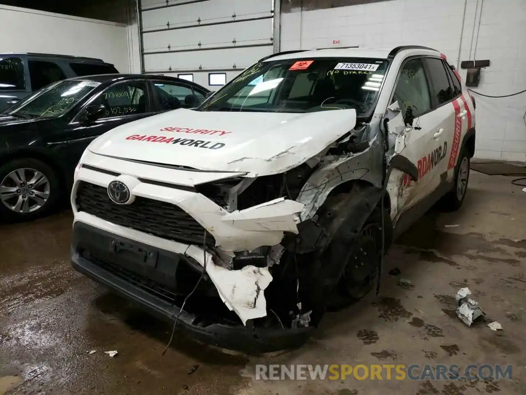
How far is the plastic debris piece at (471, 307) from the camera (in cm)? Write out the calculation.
Endpoints: (456, 292), (474, 320)
Actual size ≈ 20.8 cm
Apparent size = sqrt((474 - 456)^2 + (320 - 292)^2) = 33 px
Focal length ≈ 400 px
Depth = focal length * actual size / apparent size = 400 * 20.8 / 33 = 252.1 cm
